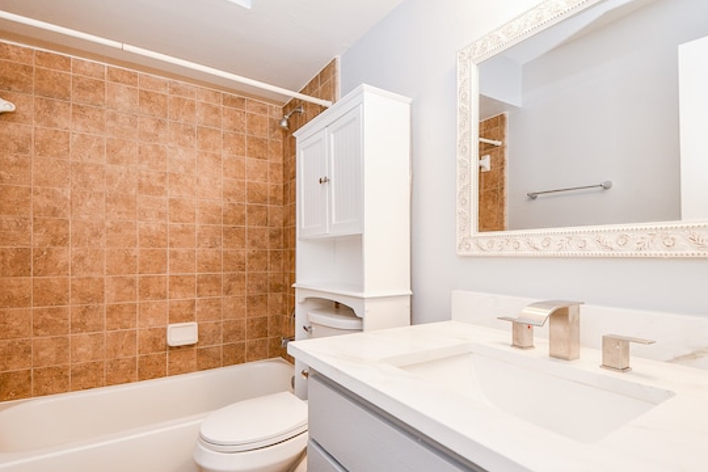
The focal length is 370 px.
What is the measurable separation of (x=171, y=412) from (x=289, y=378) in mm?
721

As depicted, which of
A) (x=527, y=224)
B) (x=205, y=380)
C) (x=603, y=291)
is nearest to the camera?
(x=603, y=291)

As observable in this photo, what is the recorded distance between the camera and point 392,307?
4.83 ft

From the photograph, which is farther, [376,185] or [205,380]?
[205,380]

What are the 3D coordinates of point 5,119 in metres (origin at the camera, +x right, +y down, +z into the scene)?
(-1.80, -0.60, 1.99)

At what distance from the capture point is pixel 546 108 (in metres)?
1.09

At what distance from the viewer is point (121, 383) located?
2.18 metres

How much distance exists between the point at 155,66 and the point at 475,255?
215cm

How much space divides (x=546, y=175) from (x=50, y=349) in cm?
254

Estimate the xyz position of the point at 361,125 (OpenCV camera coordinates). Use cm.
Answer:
(3, -42, 146)

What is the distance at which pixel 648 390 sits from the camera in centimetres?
63

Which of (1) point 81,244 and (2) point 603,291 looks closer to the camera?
(2) point 603,291

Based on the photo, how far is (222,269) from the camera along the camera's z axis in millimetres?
2516

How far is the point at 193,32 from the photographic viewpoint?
195cm

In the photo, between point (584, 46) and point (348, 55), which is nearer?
point (584, 46)

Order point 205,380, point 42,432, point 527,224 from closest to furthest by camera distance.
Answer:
point 527,224 → point 42,432 → point 205,380

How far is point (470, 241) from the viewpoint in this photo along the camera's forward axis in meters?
1.27

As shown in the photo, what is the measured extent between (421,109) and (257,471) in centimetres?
149

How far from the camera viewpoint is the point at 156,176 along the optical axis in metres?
2.34

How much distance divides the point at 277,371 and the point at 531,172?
2085 millimetres

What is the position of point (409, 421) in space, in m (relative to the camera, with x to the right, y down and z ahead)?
(0.09, 0.28, 0.56)

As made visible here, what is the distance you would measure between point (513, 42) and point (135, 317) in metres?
2.36

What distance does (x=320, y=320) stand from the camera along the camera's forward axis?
1.65 metres
